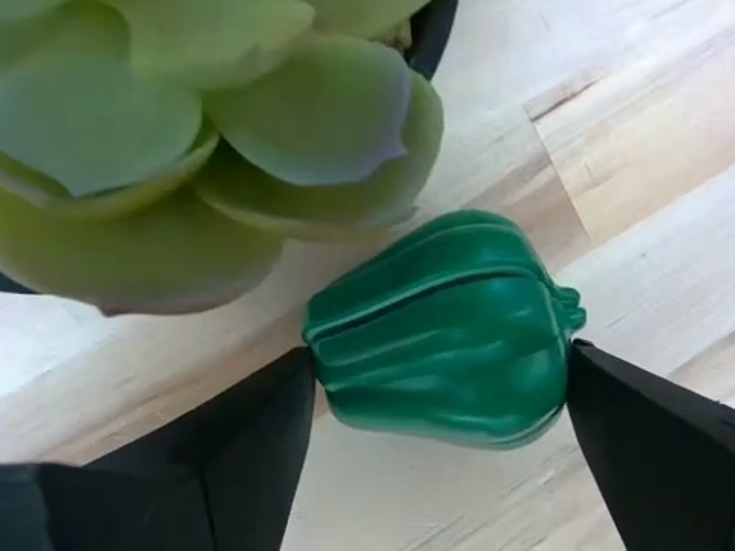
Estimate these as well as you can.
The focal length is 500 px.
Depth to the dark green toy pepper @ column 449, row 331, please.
8.9 cm
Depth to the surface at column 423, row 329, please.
9.1 cm
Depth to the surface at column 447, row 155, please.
12.5 cm
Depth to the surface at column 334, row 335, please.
9.7 cm
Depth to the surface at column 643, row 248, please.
13.4 cm
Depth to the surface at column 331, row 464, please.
12.8 cm
